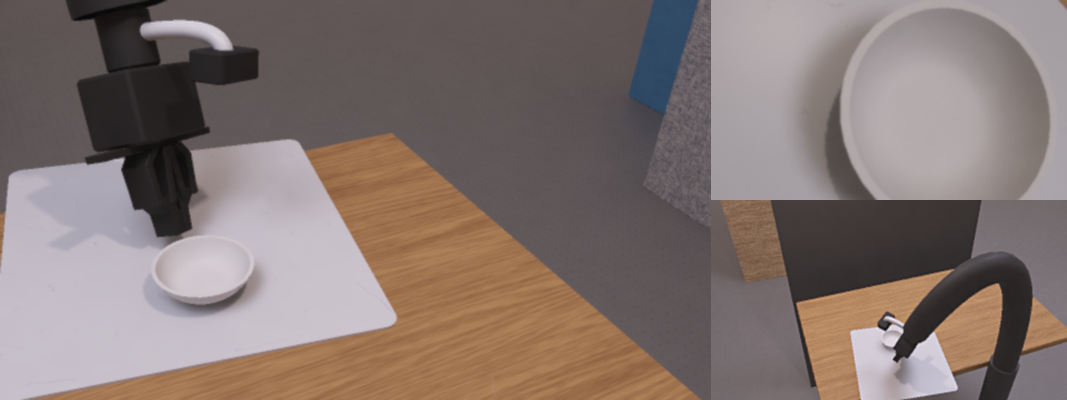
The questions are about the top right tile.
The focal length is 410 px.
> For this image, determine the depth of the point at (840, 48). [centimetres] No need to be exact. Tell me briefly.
The depth of the point at (840, 48) is 15 centimetres.
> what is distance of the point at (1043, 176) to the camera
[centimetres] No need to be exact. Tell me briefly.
Along the camera's viewing axis, the point at (1043, 176) is 14 centimetres out.
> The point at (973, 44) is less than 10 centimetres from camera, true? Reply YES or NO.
NO.
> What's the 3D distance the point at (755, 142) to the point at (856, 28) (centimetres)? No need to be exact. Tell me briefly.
The point at (755, 142) and the point at (856, 28) sit about 6 centimetres from each other.
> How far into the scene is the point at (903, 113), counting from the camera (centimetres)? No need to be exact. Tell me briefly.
The distance between the lens and the point at (903, 113) is 15 centimetres.
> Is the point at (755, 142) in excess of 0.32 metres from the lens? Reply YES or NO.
NO.
